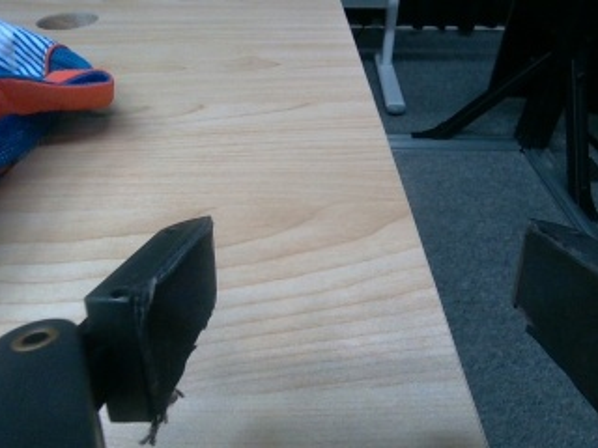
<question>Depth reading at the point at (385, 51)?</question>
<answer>1.63 meters.</answer>
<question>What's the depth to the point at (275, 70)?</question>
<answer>0.29 meters.</answer>
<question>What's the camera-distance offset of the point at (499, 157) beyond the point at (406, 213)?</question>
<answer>1.06 meters.</answer>
